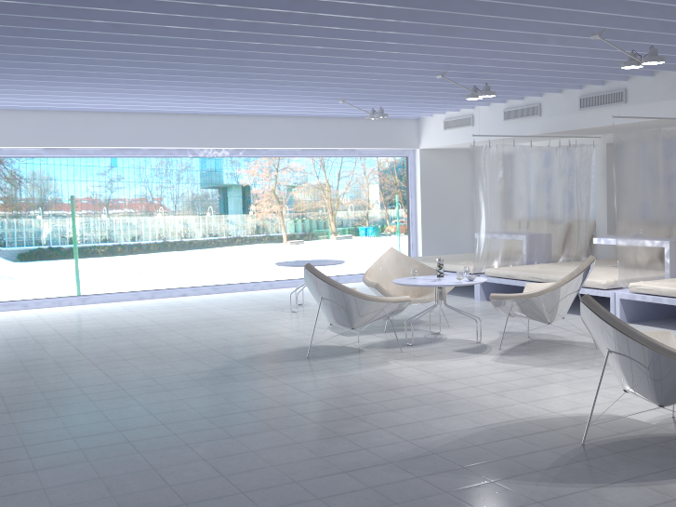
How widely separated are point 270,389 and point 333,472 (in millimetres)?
1782

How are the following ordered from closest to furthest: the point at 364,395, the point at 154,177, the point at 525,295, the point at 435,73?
the point at 364,395, the point at 525,295, the point at 435,73, the point at 154,177

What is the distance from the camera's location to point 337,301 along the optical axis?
659 centimetres

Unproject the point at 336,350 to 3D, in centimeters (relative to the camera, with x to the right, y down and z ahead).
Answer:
(-1, 81, 693)

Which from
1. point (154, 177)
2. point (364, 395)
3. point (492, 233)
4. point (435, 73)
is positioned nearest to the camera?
point (364, 395)

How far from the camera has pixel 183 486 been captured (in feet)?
12.2

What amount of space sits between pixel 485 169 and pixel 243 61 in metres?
3.67

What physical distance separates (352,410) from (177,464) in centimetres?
126

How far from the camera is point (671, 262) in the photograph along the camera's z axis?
8.16m

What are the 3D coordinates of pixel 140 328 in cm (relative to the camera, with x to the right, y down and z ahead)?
(-201, 77, 846)

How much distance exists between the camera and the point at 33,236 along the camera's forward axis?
39.0ft

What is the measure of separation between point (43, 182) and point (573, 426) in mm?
9476

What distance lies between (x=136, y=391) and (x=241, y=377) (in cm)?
75

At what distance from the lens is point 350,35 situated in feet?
20.2

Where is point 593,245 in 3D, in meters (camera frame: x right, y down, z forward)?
(3.39, -0.11, 10.84)

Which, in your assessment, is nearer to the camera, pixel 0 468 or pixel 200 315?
pixel 0 468

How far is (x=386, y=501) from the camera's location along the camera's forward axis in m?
3.45

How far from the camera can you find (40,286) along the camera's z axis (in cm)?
1197

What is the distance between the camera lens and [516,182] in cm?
1003

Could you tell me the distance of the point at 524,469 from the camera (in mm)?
3795

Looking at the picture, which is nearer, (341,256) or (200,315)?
(200,315)

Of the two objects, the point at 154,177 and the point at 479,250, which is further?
the point at 154,177

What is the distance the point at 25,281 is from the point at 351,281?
469 cm
